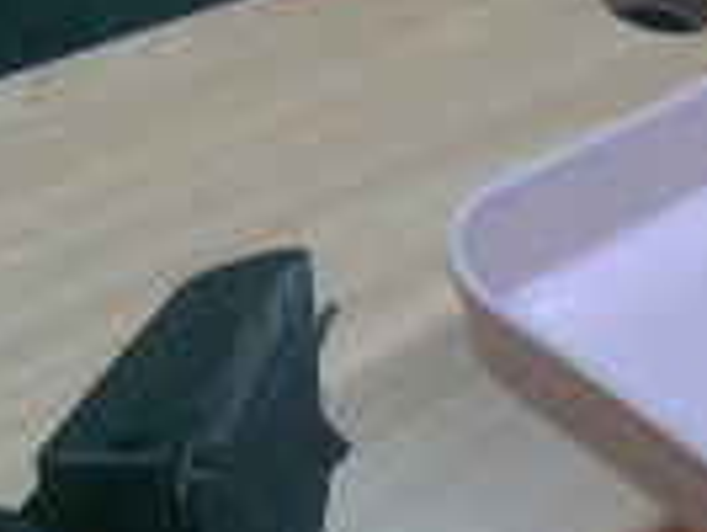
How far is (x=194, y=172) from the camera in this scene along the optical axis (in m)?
0.37

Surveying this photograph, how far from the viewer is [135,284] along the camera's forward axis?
33.7 centimetres

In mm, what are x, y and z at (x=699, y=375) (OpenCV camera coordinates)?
(65, 20, 210)

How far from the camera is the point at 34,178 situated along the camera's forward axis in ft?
1.21

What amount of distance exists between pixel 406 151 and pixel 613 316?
0.17 metres

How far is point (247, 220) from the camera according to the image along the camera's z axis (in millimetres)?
356

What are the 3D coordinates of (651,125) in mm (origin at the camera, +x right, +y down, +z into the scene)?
(60, -28, 228)

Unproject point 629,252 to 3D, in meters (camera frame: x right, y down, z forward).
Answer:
(0.057, -0.003, 0.232)

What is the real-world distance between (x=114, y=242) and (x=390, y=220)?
8.0 cm

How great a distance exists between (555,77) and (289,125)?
0.328 feet

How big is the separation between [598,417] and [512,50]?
0.903 feet

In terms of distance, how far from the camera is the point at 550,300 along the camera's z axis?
0.22m

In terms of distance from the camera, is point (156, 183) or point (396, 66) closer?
point (156, 183)

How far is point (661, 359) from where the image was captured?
21.3cm

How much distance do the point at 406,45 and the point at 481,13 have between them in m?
0.04

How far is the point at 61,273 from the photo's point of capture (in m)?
0.34

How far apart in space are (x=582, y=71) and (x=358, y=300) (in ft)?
0.48

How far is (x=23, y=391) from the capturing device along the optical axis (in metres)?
0.31

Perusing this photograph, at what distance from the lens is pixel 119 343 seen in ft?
1.05
